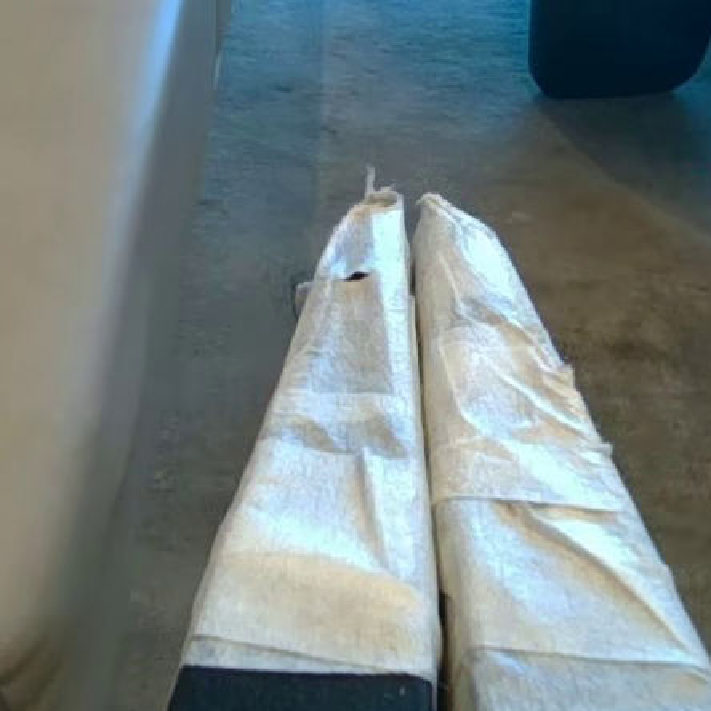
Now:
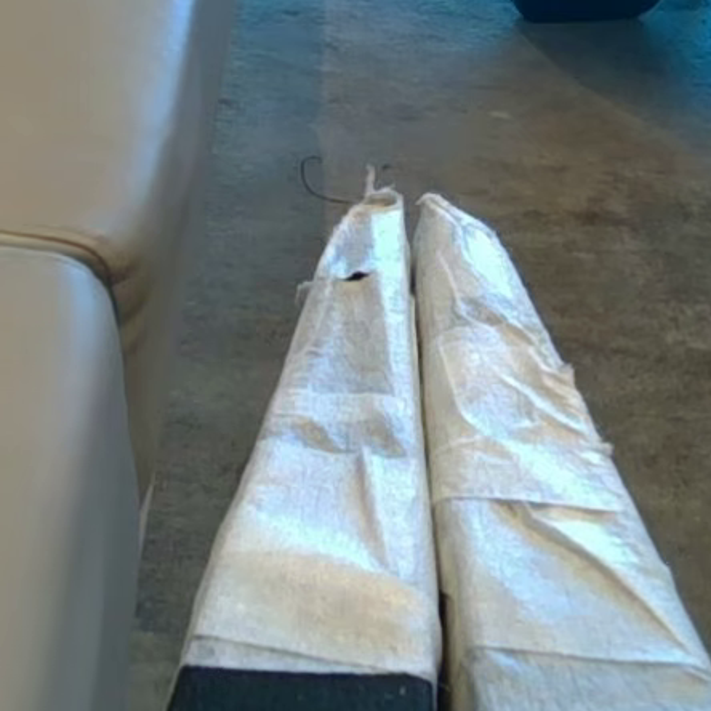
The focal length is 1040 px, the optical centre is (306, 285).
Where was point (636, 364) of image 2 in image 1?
[684, 548]
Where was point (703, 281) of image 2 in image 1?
out of view
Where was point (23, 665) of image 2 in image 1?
out of view
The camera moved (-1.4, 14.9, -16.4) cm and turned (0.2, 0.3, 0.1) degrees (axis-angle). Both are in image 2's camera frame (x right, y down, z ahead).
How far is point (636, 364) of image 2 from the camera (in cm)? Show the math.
Match in image 1: (684, 548)
Lens distortion: small
Without the rotation = (684, 548) rotated by (-0.2, -0.3, -0.1) degrees = (679, 551)
Disparity in y = 551 - 364 = 187 px
Pixels from centre = 551 - 285 = 266 px
Depth = (focal length * move down - pixels from centre * move ahead) / disparity = (1040 * 14.9 - 266 * (-16.4)) / 187 = (15496 - (-4362.4)) / 187 = 19858.4 / 187 = 106.2 cm
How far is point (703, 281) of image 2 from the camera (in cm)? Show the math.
Match in image 1: out of view, so can't triangulate
Depth by eye ≈ 116.0 cm
